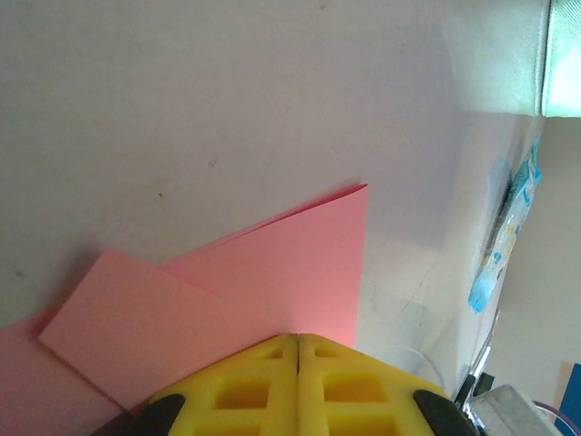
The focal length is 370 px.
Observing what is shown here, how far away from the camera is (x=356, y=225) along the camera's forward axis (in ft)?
0.369

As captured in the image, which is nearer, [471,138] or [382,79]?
[382,79]

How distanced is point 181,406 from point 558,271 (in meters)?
0.701

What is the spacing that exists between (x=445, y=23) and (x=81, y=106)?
0.133 metres

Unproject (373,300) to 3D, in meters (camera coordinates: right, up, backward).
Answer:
(0.032, -0.032, -0.140)

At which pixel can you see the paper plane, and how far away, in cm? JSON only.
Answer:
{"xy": [292, 264], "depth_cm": 8.9}

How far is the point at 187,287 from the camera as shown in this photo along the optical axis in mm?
65

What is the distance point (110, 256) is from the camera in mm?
52

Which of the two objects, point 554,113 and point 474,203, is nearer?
point 474,203

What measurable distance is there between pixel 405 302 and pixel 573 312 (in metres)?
0.592

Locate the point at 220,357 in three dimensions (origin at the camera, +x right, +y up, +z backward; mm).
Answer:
(-15, -29, -77)

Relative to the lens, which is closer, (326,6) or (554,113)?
(326,6)

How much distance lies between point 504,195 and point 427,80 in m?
0.280

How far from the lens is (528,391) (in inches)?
25.71

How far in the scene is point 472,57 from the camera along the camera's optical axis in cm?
16.9

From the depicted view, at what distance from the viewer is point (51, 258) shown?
0.046 m

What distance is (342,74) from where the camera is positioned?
87 millimetres

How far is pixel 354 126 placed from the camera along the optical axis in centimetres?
9.7
